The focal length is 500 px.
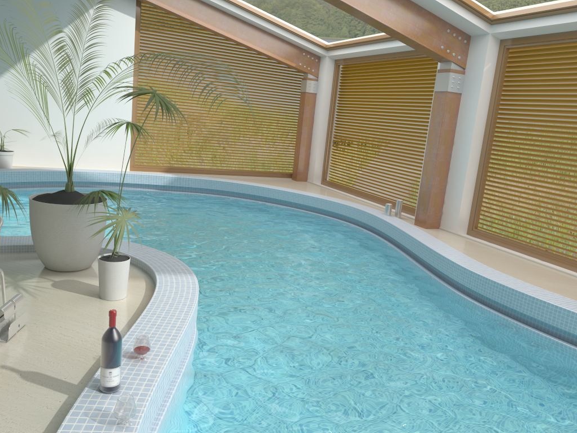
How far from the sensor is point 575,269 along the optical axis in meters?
6.38

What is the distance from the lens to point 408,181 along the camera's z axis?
1675cm

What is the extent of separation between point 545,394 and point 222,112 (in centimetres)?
1000

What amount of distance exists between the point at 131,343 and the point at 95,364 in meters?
0.24

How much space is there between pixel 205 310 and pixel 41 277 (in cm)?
144

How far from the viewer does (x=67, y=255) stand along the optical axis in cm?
440

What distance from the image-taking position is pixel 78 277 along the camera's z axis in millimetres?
4403

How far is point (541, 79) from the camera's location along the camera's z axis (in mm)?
7100

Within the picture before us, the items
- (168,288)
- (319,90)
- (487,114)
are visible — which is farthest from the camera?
(319,90)

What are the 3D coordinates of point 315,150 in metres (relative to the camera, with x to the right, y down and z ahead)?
(0.67, -1.62, 12.34)

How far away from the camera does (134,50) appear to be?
1071 cm

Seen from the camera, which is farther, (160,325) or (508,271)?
(508,271)

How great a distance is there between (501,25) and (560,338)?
4.60 metres

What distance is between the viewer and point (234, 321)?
4.44 meters

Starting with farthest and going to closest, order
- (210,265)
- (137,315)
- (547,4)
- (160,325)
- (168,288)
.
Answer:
1. (547,4)
2. (210,265)
3. (168,288)
4. (137,315)
5. (160,325)

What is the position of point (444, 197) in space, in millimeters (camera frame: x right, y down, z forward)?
(2556, -310, 8215)

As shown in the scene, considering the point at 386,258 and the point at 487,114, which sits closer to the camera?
the point at 386,258

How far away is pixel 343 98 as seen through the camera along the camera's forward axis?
39.6 feet

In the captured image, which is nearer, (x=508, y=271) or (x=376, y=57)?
(x=508, y=271)

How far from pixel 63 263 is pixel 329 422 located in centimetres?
275

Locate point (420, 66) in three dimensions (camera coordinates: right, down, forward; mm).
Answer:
(2534, -2863, 9603)

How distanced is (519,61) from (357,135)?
4447 mm

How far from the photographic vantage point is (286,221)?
8.94m
